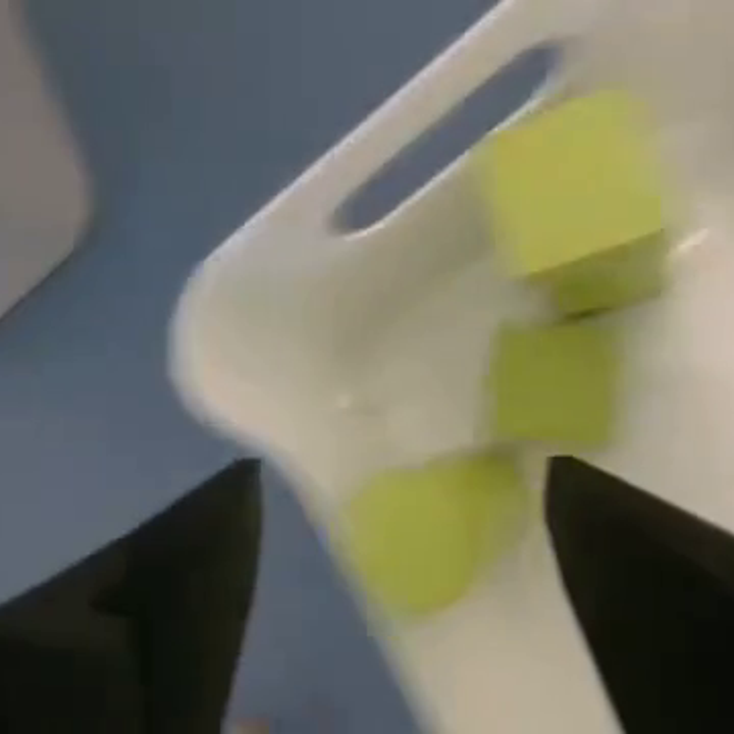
Question: Check the distance from my fingertips to the block @ (553,363).
Answer: approximately 70mm

Question: If the gripper were to line up with the yellow-green cube @ (567,170), would it shift left or right?
Answer: right

Question: Along the approach axis only, how far from the fingertips to the yellow-green cube @ (567,170)?
Answer: approximately 30mm

Question: In the wrist cam view, is the yellow-green cube @ (567,170) up or down from where the gripper points, and by how much?
Answer: up: 47mm

